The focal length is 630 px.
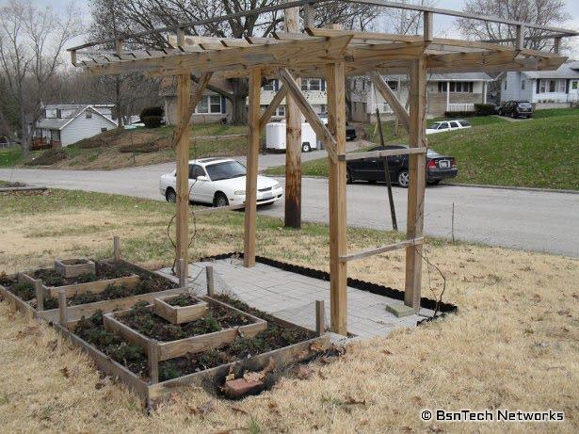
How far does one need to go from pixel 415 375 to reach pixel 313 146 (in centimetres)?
3578

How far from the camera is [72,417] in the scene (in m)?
4.34

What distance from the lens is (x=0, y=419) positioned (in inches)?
170

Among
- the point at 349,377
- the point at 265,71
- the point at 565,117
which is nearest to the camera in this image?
the point at 349,377

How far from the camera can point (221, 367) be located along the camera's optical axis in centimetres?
485

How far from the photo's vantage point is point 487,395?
460 centimetres

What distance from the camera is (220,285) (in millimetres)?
7852

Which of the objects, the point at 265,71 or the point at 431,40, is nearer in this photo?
the point at 431,40

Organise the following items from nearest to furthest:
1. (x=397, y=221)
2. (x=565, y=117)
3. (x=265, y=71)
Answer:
(x=265, y=71) → (x=397, y=221) → (x=565, y=117)

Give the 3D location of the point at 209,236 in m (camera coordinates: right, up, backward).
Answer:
(-1.47, -0.36, -11.58)

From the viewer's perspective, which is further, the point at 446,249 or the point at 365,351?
the point at 446,249

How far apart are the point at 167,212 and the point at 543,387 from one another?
1209 centimetres

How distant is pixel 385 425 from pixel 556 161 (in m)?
21.3

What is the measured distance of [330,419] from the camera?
4.27m

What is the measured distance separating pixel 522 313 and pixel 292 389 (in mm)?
3055

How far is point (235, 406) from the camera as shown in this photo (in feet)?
14.7

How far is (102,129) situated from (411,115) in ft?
230

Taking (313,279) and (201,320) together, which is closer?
(201,320)

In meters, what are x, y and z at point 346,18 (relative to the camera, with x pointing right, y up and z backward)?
(3.13, 10.83, -34.34)

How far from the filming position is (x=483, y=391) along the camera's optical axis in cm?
468

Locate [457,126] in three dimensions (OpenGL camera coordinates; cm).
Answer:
(1102, 595, -4144)

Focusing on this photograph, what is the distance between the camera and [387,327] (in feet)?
20.5

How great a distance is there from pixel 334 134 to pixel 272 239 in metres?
5.76
